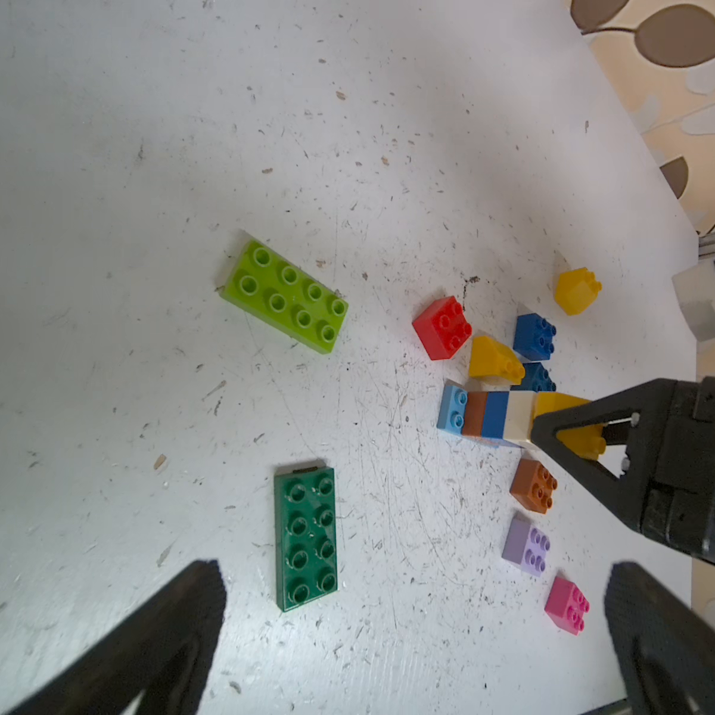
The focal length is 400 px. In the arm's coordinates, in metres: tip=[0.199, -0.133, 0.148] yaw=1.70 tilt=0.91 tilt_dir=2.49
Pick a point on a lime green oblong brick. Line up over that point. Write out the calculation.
Lime green oblong brick: at (271, 289)
Where the gripper would land: (226, 496)
Offset right in the picture: about 0.013 m
Offset up in the picture: about 0.098 m
Picture right, in the arm's axes = (cos(yaw), sin(yaw)) = (cos(1.70), sin(1.70)) = (-0.129, 0.992)
Picture up, in the arm's axes = (-sin(yaw), cos(yaw)) = (-0.992, -0.129)
Move = offset right * picture right + offset up * picture up = 0.013 * (-0.129, 0.992) + 0.098 * (-0.992, -0.129) = (-0.099, 0.000) m
Goal = tip + move = (0.199, -0.133) + (-0.099, 0.000) = (0.100, -0.133) m
Length of the move = sqrt((-0.099)^2 + 0.000^2) = 0.099 m
Lined up before moving (within 0.02 m)? 0.099 >= 0.02, so no
